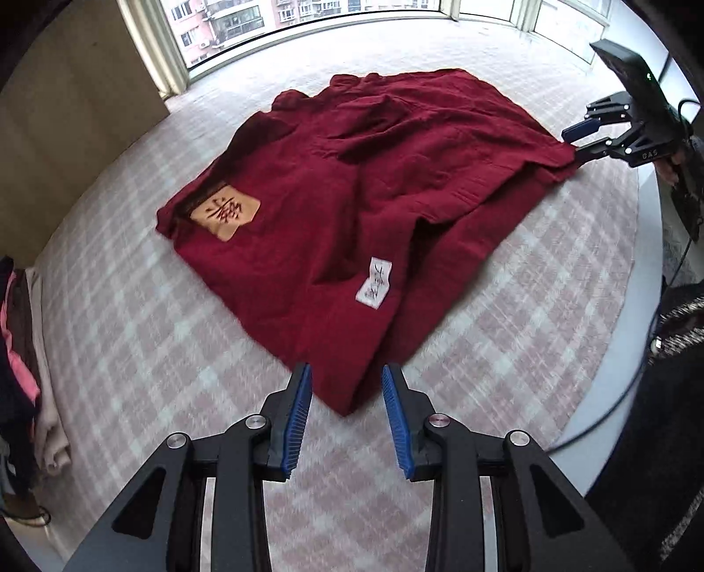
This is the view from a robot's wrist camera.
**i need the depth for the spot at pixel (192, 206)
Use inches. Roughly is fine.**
Around 8 inches

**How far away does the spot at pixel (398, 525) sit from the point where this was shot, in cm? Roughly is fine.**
Around 13 centimeters

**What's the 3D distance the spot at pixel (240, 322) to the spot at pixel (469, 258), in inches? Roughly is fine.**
Around 7 inches

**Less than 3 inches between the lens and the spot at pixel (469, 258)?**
Nope

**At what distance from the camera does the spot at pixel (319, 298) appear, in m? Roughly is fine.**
Around 0.18 meters

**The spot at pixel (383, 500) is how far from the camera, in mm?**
Around 139 millimeters

